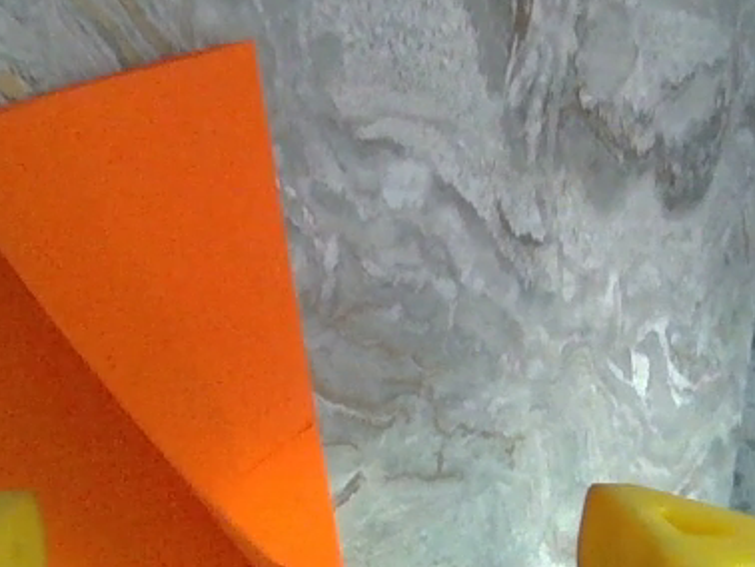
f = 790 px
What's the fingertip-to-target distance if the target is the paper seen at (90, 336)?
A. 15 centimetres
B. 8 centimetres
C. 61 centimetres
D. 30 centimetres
B
